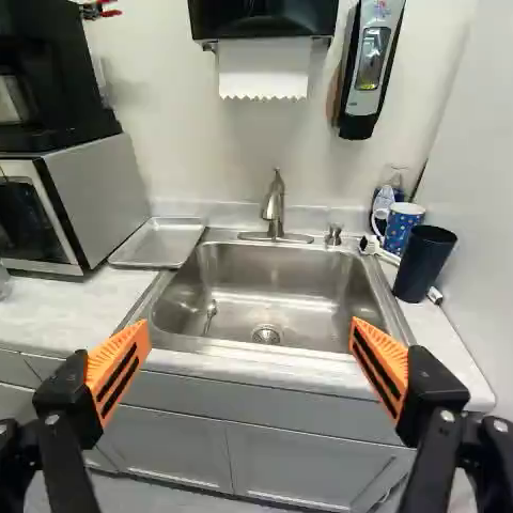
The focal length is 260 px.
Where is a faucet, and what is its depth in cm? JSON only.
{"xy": [274, 200], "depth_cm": 63.2}
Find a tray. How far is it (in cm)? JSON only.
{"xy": [165, 241], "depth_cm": 86.4}
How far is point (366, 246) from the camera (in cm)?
76.5
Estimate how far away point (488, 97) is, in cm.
48.8
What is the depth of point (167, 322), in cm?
64.9
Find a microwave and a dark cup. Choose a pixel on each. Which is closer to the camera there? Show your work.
Microwave: at (56, 211), depth ≈ 56.9 cm
Dark cup: at (431, 245), depth ≈ 51.1 cm
Comparison: 51.1 < 56.9
Closer: dark cup
